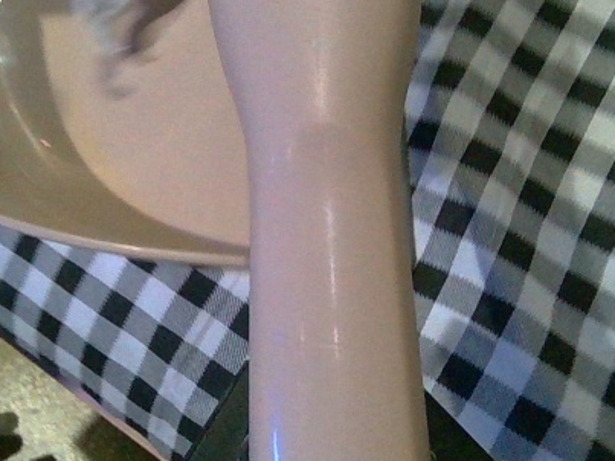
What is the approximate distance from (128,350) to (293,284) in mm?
135

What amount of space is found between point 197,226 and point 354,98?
0.353 feet

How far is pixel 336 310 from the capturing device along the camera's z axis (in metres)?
0.077

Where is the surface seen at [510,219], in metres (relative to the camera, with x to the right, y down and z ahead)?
(0.058, -0.003, 0.178)

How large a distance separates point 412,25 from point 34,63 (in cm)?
16.5

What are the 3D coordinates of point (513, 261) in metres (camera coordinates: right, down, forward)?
(0.058, 0.009, 0.176)

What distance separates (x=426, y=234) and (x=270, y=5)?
98 mm

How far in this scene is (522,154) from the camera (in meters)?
0.185

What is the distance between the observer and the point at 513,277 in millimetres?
175

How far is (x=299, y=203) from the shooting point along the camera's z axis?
83mm

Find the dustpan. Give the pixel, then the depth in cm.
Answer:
(89,135), 20.2 cm

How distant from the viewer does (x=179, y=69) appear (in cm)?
20.3

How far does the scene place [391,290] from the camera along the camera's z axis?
3.15 inches

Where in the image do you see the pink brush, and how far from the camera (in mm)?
[331,226], 81 mm

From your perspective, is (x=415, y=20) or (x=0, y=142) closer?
(x=415, y=20)

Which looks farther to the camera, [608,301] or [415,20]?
[608,301]

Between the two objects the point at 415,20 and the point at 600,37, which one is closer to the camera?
the point at 415,20

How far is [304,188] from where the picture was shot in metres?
0.084

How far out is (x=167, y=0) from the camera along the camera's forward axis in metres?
0.210
